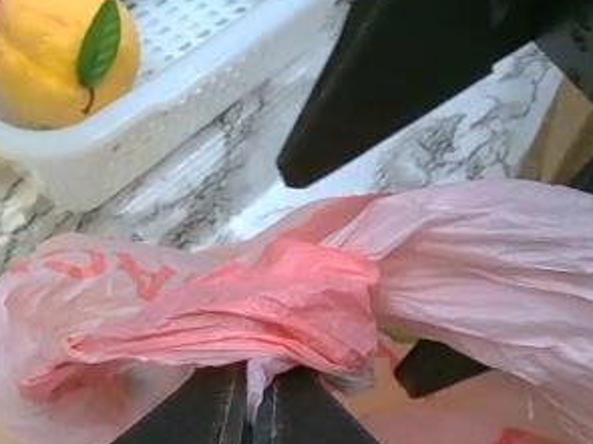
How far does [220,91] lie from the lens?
0.416 metres

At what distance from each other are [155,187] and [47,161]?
123 millimetres

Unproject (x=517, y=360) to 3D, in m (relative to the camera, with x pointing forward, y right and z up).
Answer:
(0.123, 0.035, -0.022)

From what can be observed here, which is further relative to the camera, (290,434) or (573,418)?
(573,418)

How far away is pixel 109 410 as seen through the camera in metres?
0.132

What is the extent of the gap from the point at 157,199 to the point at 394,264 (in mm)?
306

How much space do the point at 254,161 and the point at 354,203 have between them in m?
0.313

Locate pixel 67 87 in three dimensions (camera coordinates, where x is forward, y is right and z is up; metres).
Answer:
(0.379, -0.110, 0.064)

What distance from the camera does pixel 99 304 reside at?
0.161 m

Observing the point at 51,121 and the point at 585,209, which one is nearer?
the point at 585,209

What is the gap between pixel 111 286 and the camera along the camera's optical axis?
0.167 meters

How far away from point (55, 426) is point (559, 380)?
8.5cm

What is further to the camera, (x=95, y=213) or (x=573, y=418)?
(x=95, y=213)

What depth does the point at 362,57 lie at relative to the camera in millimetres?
186

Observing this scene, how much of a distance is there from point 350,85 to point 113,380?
9.7 cm

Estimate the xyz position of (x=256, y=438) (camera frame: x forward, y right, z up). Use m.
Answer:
(0.091, -0.005, -0.025)

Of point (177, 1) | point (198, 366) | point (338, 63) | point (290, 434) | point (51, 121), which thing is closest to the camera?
point (290, 434)

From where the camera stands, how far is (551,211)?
12.0 cm

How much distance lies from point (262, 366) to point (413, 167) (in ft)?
1.129

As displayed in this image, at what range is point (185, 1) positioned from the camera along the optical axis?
498 mm

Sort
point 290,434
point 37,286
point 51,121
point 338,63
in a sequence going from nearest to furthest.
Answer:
point 290,434 → point 37,286 → point 338,63 → point 51,121

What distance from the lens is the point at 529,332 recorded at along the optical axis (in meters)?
0.120

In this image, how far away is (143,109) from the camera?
314 mm
